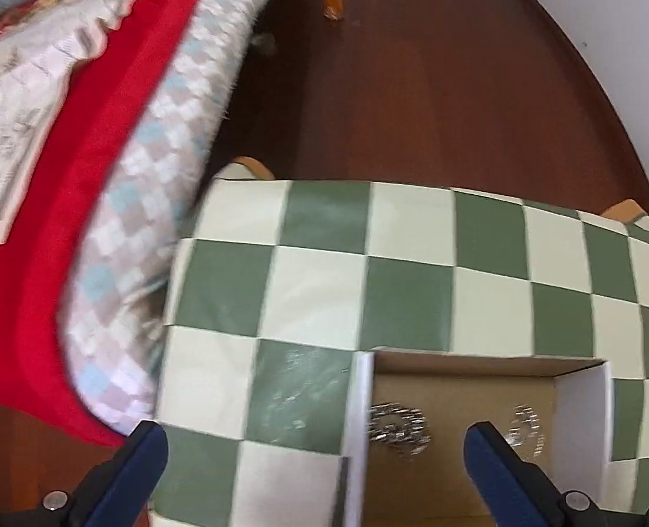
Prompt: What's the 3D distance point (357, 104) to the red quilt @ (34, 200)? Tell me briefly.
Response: The distance from point (357, 104) to the red quilt @ (34, 200) is 35.2 inches.

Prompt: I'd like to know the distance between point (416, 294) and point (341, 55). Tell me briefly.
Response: The segment joining point (416, 294) and point (341, 55) has a length of 42.8 inches.

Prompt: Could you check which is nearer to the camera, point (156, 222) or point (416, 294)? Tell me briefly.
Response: Of point (156, 222) and point (416, 294), nearest the camera position is point (416, 294).

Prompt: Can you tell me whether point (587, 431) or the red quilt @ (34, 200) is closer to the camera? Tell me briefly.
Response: Between point (587, 431) and the red quilt @ (34, 200), the one more in the foreground is point (587, 431).

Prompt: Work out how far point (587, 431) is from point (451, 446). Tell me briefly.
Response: Going straight from point (587, 431) to point (451, 446) covers 4.3 inches.

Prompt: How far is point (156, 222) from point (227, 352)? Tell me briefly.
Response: The direct distance between point (156, 222) and point (227, 352) works out to 6.2 inches.

